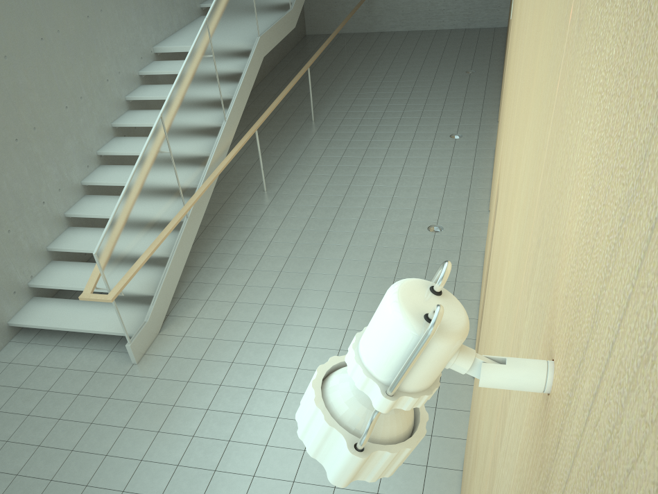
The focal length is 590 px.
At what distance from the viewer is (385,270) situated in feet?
22.0

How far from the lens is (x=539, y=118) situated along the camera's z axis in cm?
101

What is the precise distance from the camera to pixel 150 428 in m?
4.79

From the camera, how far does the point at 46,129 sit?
6.91m

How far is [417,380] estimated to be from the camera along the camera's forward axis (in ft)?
1.51

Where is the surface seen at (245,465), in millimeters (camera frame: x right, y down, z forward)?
(-659, 1663, 4345)

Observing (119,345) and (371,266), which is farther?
(371,266)

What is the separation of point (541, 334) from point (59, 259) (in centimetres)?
718

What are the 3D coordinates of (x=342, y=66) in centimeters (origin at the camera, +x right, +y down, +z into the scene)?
(26, -355, 1373)

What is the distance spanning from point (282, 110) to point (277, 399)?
7583 millimetres

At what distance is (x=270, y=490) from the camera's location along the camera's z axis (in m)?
4.11

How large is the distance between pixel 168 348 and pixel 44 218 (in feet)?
7.28

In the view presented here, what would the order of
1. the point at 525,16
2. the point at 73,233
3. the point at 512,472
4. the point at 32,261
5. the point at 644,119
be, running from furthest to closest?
the point at 73,233 > the point at 32,261 > the point at 525,16 > the point at 512,472 > the point at 644,119

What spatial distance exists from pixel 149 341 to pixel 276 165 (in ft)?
14.3

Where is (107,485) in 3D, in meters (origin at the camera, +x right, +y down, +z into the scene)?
(-1.74, 1.80, 4.27)

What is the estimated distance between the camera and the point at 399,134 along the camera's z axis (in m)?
10.2

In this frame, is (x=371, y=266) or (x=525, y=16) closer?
(x=525, y=16)

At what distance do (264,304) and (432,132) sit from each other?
5.01 m

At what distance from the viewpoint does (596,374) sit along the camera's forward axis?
308 mm

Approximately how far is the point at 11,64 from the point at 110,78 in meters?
1.72

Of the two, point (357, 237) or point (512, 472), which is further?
point (357, 237)

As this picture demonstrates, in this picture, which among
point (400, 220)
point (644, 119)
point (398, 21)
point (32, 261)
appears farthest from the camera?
point (398, 21)

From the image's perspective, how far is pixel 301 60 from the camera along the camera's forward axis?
14427 mm
